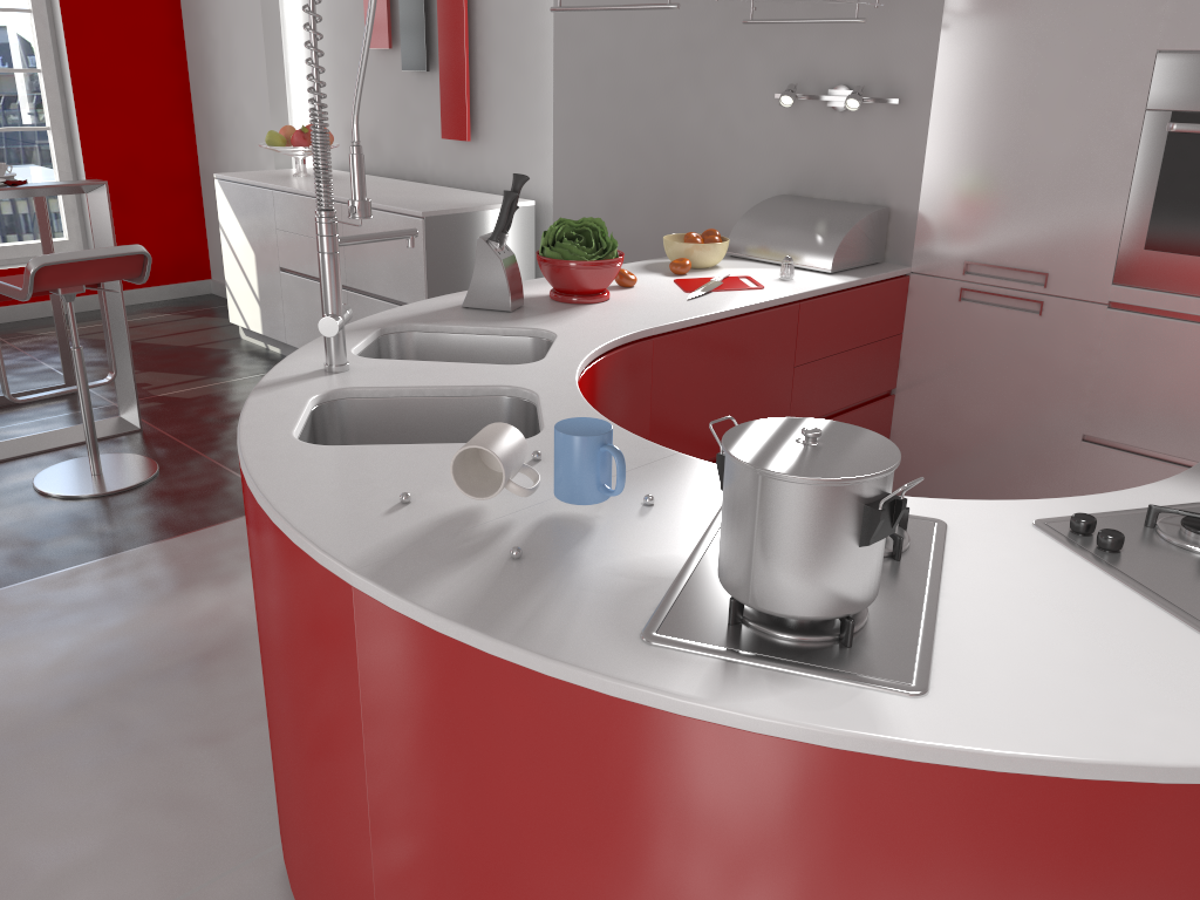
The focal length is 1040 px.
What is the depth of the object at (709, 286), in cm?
287.2
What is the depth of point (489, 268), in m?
2.534
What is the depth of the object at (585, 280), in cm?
270.9
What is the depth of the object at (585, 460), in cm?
142.2
